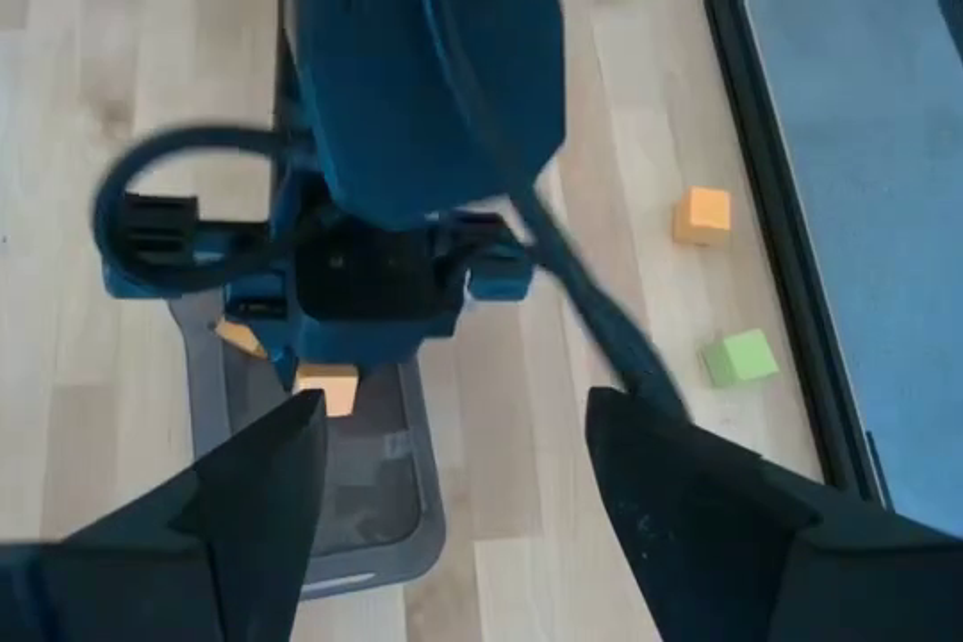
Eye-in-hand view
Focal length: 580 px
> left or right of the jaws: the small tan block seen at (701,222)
Right.
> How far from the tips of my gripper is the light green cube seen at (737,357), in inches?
13.5 in.
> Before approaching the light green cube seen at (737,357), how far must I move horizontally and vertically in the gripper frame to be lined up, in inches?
Right 8.2 in; down 4.0 in.
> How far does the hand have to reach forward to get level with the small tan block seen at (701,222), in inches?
12.3 in.
